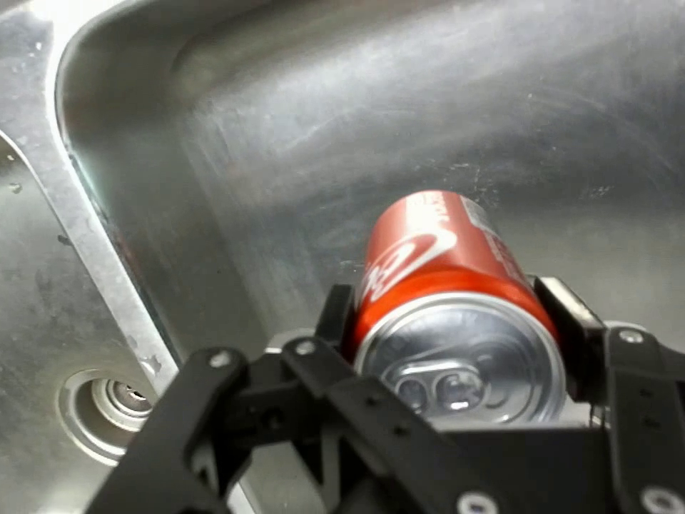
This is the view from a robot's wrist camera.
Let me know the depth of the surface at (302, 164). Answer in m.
0.363 metres.
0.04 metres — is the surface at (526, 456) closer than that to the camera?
No.
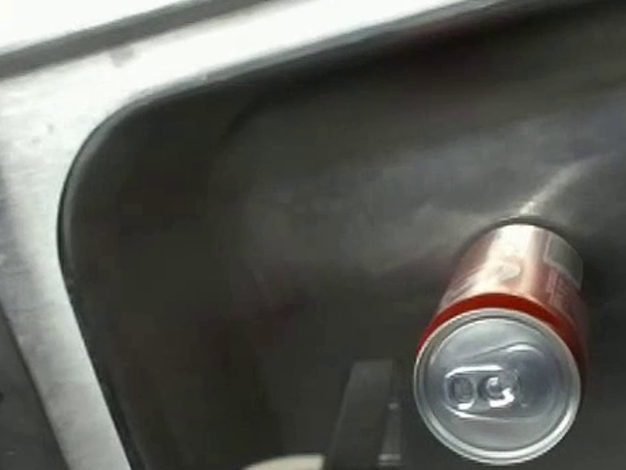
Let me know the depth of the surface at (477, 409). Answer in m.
0.314 metres.
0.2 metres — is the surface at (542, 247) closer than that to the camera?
No.
